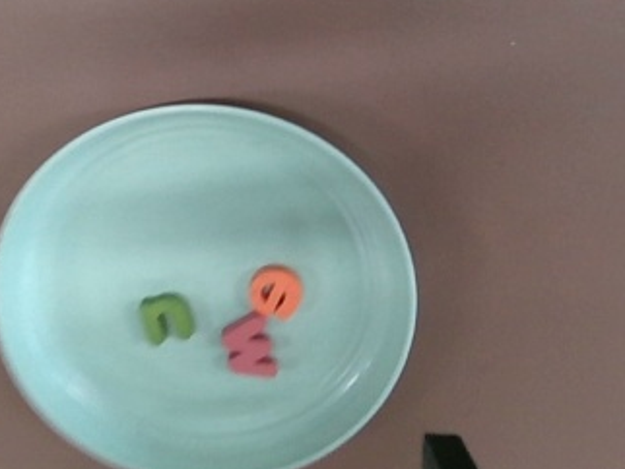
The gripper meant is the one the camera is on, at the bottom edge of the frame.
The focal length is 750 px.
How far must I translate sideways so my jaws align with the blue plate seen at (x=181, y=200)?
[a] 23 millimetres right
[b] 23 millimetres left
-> [b] 23 millimetres left
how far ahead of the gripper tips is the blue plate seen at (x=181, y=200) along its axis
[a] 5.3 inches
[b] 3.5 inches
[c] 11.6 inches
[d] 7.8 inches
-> [d] 7.8 inches
